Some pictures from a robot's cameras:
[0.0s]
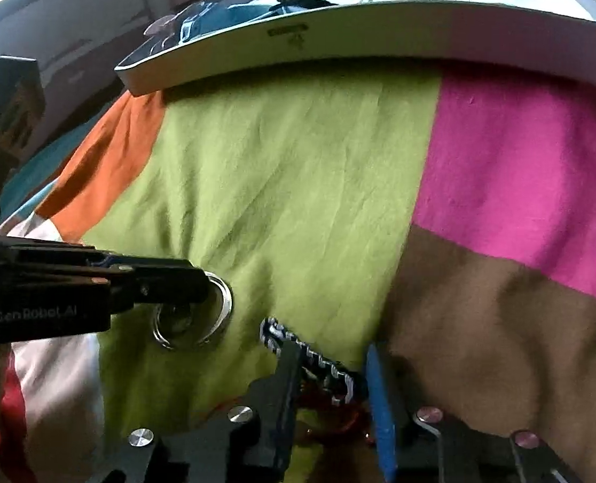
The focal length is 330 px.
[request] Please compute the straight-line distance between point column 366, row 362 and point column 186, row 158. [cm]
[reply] approx. 18.8 cm
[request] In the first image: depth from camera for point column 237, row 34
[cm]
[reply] approx. 15.5 cm
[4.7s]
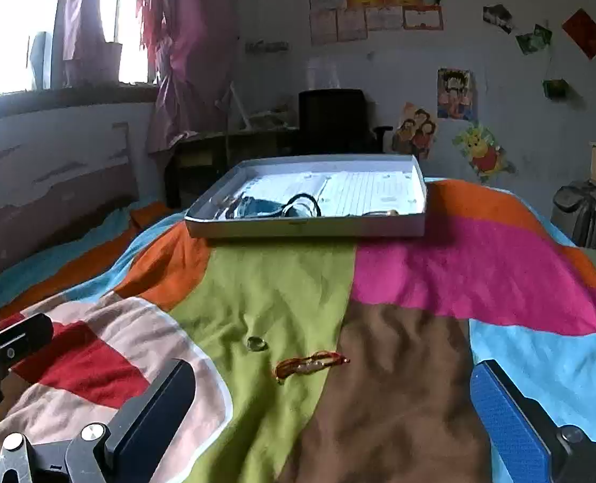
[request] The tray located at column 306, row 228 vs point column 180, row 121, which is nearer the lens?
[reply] the tray located at column 306, row 228
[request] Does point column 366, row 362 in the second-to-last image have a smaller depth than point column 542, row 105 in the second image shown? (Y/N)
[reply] Y
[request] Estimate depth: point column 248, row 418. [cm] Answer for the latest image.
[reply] approx. 23.1 cm
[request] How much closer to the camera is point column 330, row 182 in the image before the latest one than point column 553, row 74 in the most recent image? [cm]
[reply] 136.6 cm
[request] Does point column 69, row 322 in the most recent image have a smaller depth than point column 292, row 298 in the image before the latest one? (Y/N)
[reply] N
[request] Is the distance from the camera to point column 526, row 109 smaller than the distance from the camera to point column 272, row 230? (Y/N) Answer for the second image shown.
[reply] N
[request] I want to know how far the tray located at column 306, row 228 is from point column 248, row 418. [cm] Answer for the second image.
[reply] approx. 25.1 cm
